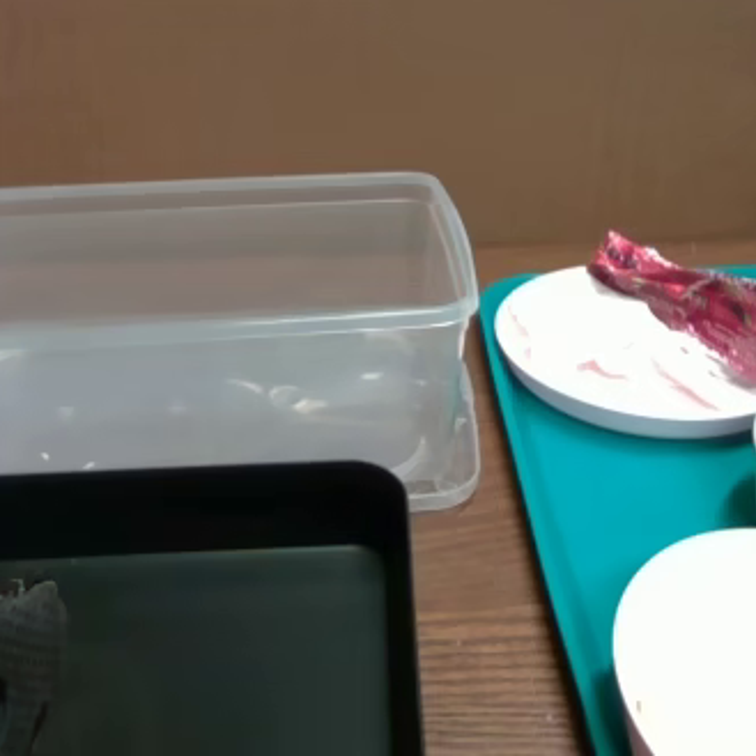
Compared with the fingertips, the teal tray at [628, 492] sits off to the side by 9.8 cm right.
To be level with the teal tray, the gripper must still advance 21.9 cm.
